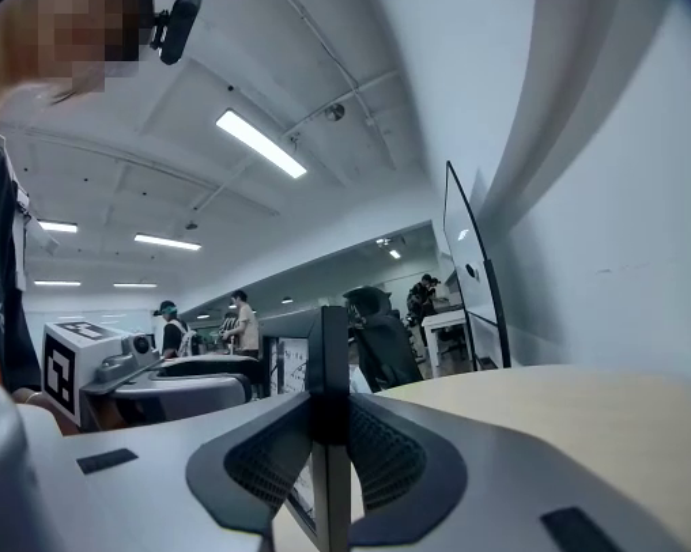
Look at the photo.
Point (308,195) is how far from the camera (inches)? It's roughly 153.8 inches from the lens.
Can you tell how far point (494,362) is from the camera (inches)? 82.5 inches from the camera.
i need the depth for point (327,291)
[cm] Close to 462.2 centimetres.
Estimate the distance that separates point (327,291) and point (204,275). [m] They're about 3.538 metres apart.
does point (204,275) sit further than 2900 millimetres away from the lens yes
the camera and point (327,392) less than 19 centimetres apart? yes
